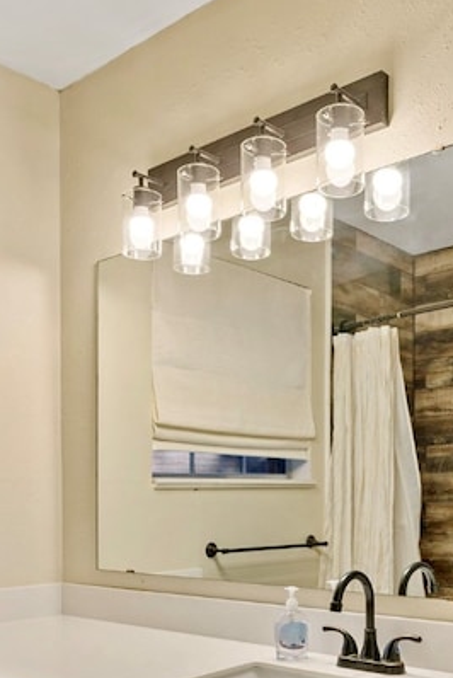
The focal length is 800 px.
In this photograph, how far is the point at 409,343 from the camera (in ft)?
5.78

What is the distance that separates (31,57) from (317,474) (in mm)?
1573

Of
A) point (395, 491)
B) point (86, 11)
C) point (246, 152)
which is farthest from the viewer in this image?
point (86, 11)

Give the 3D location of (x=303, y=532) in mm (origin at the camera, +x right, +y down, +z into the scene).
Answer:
(187, 470, 1877)

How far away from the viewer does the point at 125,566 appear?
7.64 ft

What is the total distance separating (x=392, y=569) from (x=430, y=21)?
3.88 feet

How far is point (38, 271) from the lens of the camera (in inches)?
106

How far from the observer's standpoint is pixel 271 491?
6.53ft

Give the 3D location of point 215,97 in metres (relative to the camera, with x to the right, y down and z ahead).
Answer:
(-0.02, -0.61, 2.31)

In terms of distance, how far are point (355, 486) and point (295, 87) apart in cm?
99

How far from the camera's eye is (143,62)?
255 centimetres

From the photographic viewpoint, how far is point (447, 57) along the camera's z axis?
1.81 meters

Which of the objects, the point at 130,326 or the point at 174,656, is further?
the point at 130,326

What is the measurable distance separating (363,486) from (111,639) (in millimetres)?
798

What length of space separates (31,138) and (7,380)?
2.52 ft

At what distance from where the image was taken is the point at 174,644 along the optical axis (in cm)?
192

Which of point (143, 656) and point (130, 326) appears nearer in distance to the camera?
point (143, 656)

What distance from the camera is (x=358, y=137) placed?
1.89 meters

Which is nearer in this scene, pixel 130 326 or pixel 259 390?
pixel 259 390

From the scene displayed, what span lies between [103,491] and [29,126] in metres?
1.16

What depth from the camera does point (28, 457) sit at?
8.32 feet

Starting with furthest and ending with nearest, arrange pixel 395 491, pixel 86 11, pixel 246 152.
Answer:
pixel 86 11 → pixel 246 152 → pixel 395 491

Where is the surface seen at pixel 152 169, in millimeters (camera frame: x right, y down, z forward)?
(-198, -450, 2418)
